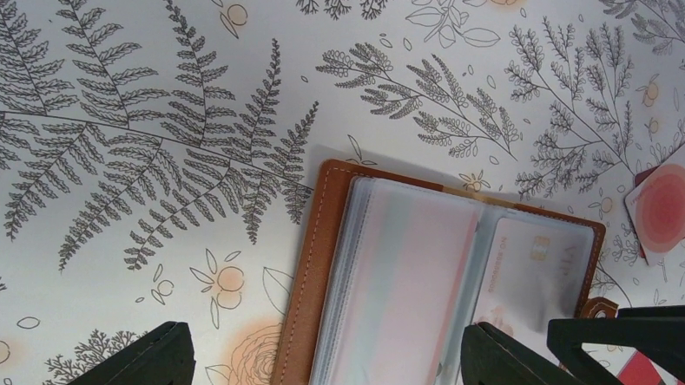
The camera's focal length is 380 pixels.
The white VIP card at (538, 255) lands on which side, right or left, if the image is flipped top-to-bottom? Right.
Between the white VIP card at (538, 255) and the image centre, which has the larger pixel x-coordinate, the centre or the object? The object.
